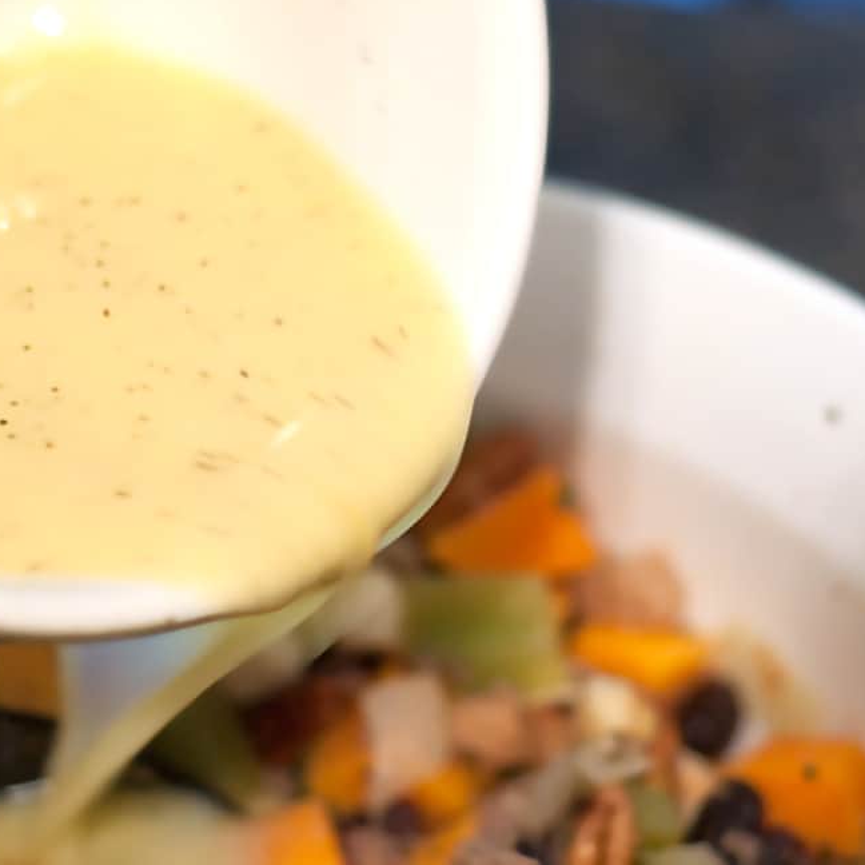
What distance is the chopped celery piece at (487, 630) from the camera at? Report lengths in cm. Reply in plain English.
The chopped celery piece at (487, 630) lies at roughly 26.4 cm from the camera.
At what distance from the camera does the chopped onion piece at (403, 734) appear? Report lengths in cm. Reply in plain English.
In this image, the depth of the chopped onion piece at (403, 734) is roughly 25.6 cm.
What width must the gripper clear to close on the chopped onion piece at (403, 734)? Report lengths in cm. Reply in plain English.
In reality, the chopped onion piece at (403, 734) is 1.0 cm wide.
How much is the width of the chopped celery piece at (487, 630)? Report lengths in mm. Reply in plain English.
The span of the chopped celery piece at (487, 630) from edge to edge is 14 mm.
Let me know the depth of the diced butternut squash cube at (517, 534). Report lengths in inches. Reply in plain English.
Measured from the camera, the diced butternut squash cube at (517, 534) is 10.6 in away.
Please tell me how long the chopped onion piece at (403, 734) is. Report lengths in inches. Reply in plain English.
The actual length of the chopped onion piece at (403, 734) is close to 0.6 in.
